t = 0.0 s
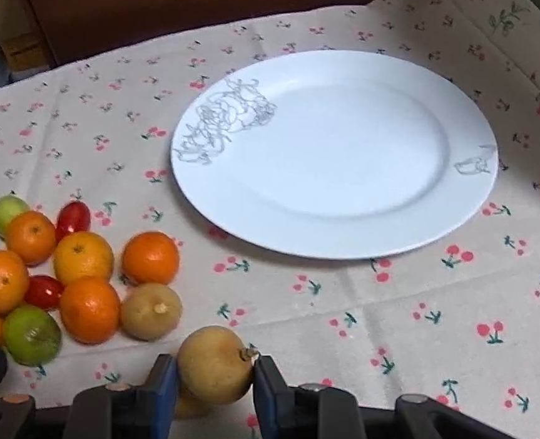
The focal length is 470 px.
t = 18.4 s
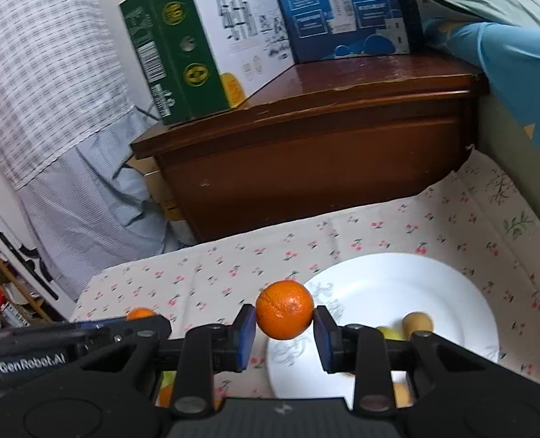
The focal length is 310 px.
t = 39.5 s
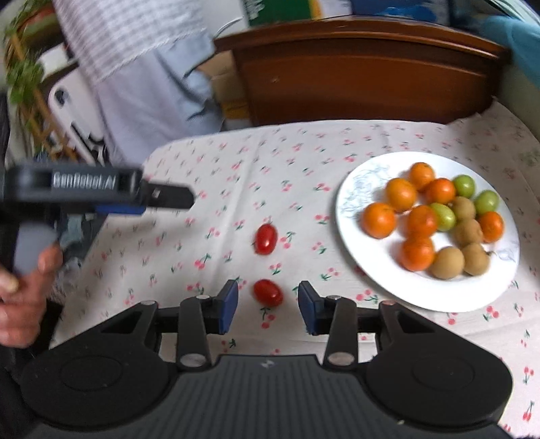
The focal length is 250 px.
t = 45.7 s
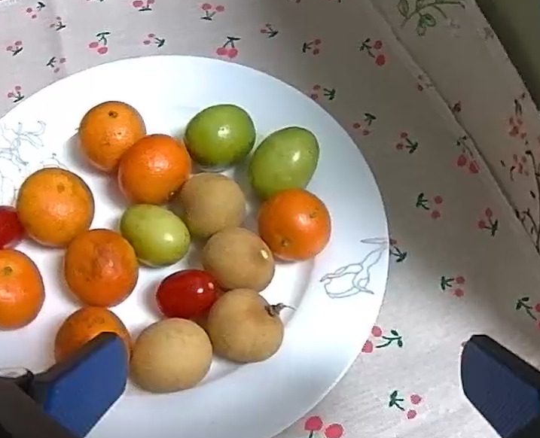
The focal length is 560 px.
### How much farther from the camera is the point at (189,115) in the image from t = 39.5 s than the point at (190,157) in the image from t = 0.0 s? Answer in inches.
12.2 inches

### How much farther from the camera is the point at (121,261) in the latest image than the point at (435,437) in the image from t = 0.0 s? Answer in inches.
5.5 inches

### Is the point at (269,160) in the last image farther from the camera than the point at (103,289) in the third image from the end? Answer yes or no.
no

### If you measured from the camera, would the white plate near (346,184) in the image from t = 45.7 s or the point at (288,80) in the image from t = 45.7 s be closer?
the white plate near (346,184) in the image from t = 45.7 s

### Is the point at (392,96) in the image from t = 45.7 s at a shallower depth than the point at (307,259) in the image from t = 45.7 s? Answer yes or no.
no

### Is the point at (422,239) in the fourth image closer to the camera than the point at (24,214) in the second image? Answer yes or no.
yes

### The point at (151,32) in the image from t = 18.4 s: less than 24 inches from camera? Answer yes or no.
yes

